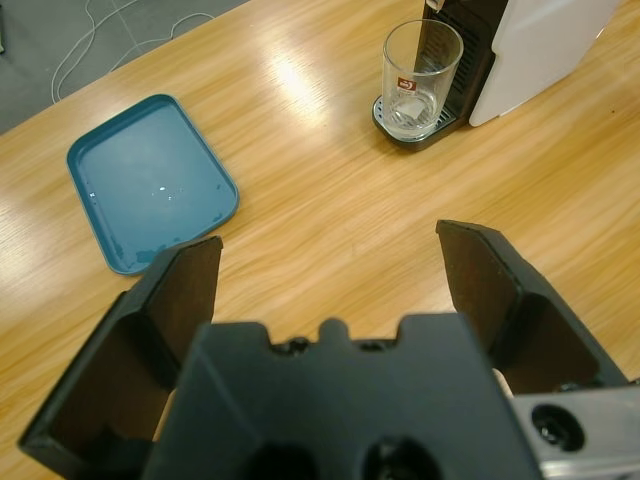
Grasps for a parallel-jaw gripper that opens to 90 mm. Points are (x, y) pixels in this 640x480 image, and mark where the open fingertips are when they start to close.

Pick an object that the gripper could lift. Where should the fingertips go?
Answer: [[196, 150], [214, 139]]

